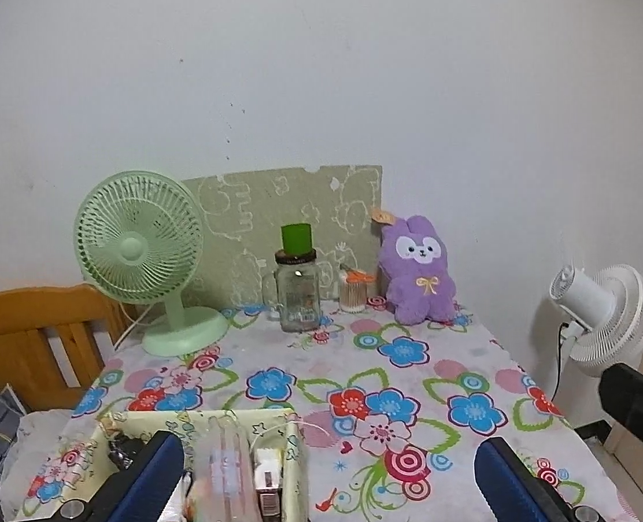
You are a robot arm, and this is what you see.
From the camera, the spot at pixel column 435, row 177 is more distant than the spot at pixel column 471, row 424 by 13.6 inches.
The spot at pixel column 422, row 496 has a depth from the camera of 11.2 inches.
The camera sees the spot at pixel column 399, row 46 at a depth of 24.9 inches.
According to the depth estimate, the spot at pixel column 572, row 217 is 30.2 inches from the camera.
